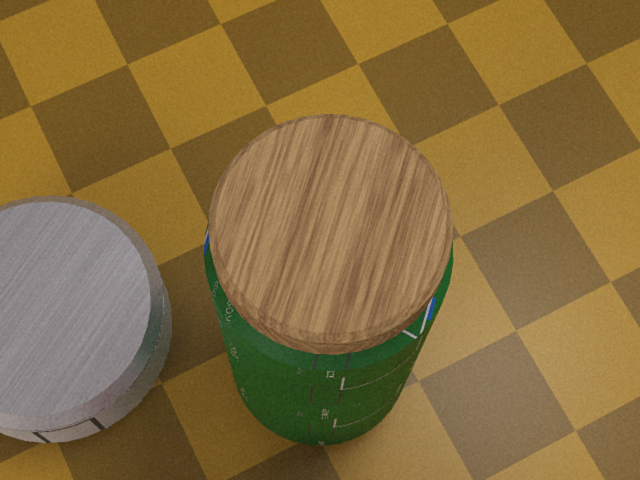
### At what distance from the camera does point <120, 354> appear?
360 millimeters from the camera.

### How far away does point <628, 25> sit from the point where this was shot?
447 millimeters, roughly.

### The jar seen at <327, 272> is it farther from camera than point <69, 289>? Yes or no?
No

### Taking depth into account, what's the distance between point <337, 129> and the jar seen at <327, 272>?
~38 millimeters

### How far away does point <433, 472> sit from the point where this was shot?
Around 383 millimeters.

